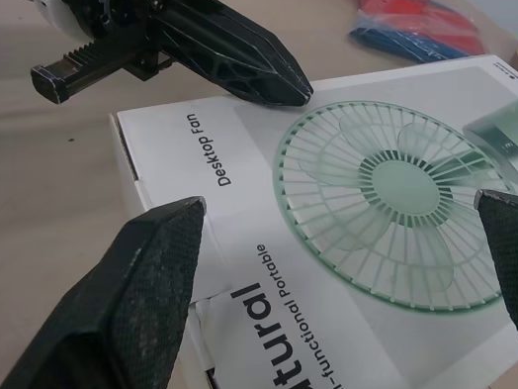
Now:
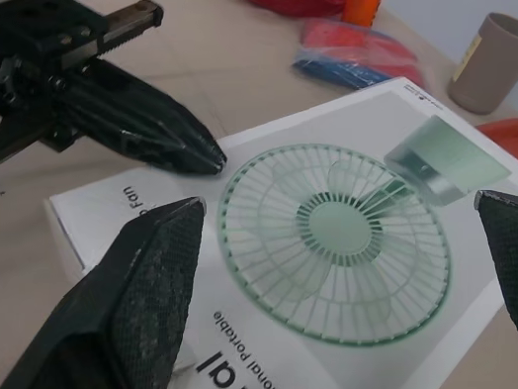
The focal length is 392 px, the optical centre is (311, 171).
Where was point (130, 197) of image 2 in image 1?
[193, 123]
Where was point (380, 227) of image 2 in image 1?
[450, 194]
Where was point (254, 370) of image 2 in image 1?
[291, 309]
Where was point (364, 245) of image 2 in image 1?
[430, 210]
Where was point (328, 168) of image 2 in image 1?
[399, 128]
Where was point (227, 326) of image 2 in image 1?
[270, 260]
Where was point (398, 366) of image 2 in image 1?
[455, 340]
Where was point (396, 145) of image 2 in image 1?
[478, 118]
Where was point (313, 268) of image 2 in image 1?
[370, 221]
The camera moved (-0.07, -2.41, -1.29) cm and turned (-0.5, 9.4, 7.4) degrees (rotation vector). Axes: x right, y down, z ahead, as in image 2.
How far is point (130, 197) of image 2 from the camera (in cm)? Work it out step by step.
In image 1: (193, 123)
Lens distortion: small
With the camera's turn undone = (193, 123) rotated by (0.5, -9.4, -7.4) degrees = (113, 137)
Shift in y = 137 - 197 = -60 px
Pixels from centre = 137 - 171 = -34 px
Depth = (focal length · move down - pixels from centre · move ahead) / shift = (392 · (-2.41) - (-34) · (-1.29)) / (-60) = (-944.72 - 43.86) / (-60) = -988.58 / (-60) = 16.5 cm
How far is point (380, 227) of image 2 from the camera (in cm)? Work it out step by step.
In image 1: (450, 194)
Lens distortion: small
With the camera's turn undone = (450, 194) rotated by (0.5, -9.4, -7.4) degrees = (383, 176)
Shift in y = 176 - 227 = -51 px
Pixels from centre = 176 - 171 = 5 px
Depth = (focal length · move down - pixels from centre · move ahead) / shift = (392 · (-2.41) - 5 · (-1.29)) / (-51) = (-944.72 - (-6.45)) / (-51) = -938.27 / (-51) = 18.4 cm
